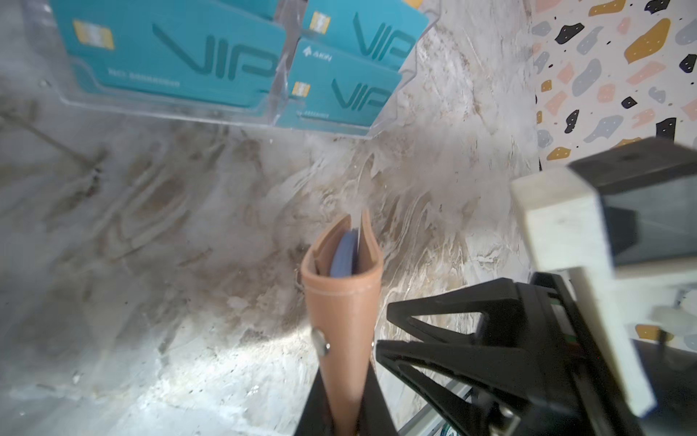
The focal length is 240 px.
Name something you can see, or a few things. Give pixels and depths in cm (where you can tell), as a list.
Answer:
- card holder (341, 302): 5.8 cm
- clear tiered rack (162, 109)

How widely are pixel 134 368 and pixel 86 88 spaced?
13.0 cm

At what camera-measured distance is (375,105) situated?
0.194 m

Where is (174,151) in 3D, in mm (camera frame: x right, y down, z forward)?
(-96, -41, 138)

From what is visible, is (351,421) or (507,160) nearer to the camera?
(351,421)

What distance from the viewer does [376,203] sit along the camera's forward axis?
0.233m

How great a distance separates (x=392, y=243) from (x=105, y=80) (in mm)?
220

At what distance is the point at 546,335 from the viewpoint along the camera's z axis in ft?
0.397

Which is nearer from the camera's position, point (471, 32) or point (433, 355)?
point (433, 355)

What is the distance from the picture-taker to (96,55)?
0.105 metres

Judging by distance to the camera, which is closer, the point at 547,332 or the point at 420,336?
the point at 547,332

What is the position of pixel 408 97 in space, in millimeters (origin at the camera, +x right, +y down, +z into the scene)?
(69, -131, 261)

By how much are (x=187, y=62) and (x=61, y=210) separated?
87mm

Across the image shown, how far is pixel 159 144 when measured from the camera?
0.440 feet

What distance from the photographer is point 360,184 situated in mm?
220

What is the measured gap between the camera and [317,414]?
66 millimetres

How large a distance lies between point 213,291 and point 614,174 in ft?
0.615

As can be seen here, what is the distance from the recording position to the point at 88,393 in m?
0.117
